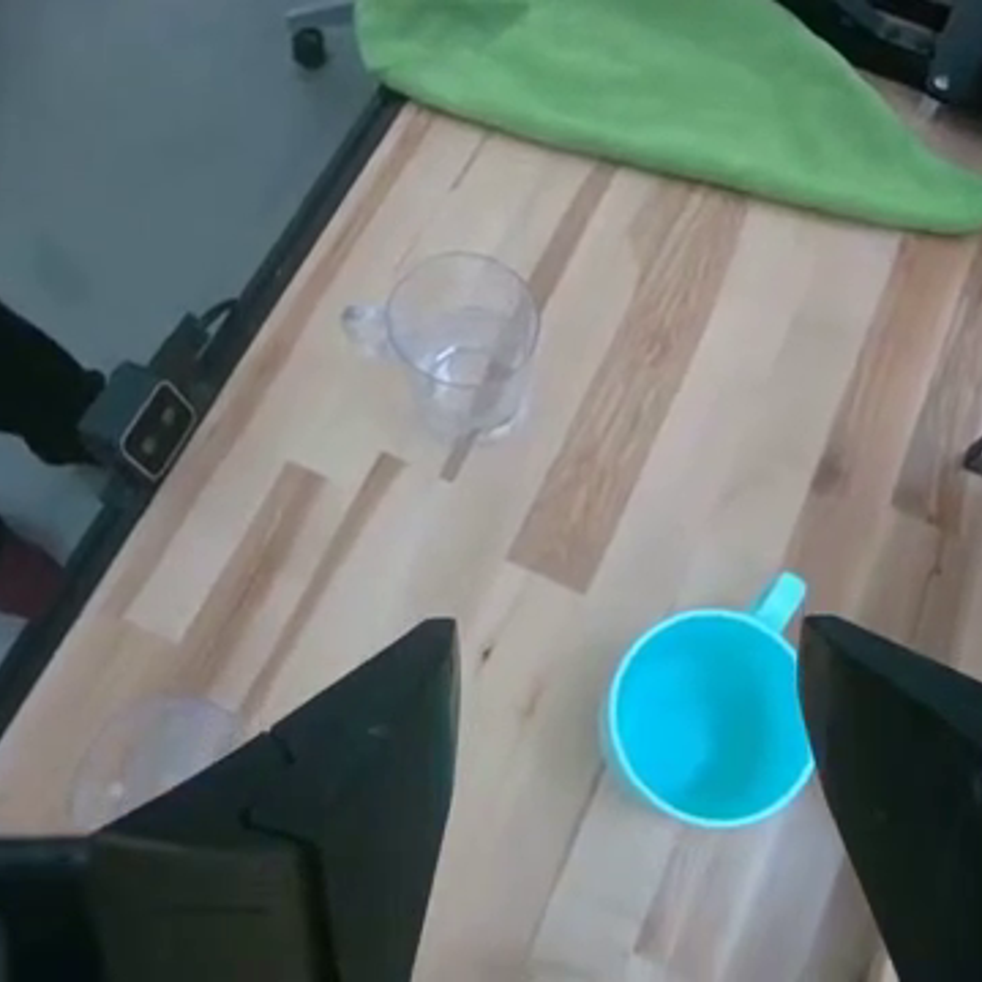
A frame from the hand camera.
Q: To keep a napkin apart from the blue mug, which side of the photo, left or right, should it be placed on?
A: Left.
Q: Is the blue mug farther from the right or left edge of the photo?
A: Left.
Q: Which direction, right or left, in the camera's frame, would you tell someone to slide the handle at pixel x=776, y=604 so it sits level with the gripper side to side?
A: Left.
